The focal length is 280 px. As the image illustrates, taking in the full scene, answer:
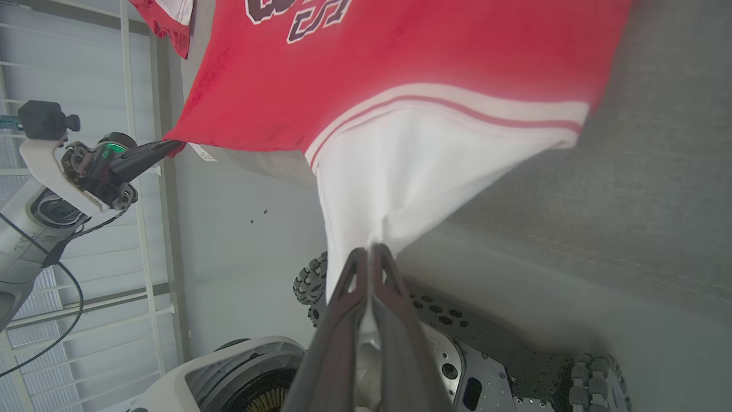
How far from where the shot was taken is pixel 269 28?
24.1cm

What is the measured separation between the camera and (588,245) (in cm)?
11.8

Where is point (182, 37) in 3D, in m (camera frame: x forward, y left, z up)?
(0.455, 0.302, 0.276)

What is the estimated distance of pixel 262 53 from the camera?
24.6 centimetres

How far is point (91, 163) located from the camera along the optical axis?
31.9cm

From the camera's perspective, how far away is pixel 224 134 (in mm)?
260

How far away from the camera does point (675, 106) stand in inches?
3.63

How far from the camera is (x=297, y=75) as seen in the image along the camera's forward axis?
0.21 metres

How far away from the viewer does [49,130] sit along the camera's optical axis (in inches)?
11.35

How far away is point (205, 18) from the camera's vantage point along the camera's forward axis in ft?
1.22

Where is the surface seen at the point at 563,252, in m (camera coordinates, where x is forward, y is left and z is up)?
(0.126, -0.090, -0.022)
